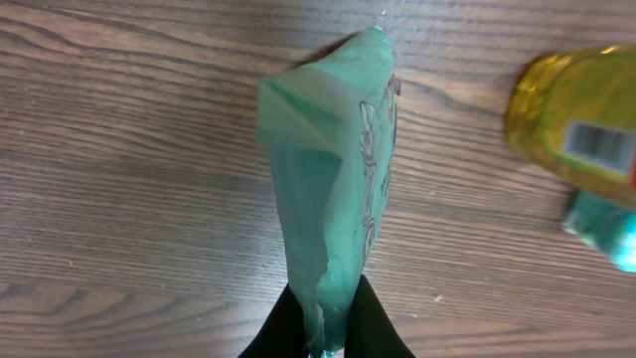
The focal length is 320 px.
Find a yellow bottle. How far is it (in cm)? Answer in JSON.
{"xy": [570, 120], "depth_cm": 14.3}
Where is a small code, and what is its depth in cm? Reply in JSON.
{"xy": [599, 145], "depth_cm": 12.9}
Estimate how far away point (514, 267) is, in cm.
22.5
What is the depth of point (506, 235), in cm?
21.5
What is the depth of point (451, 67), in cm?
17.5
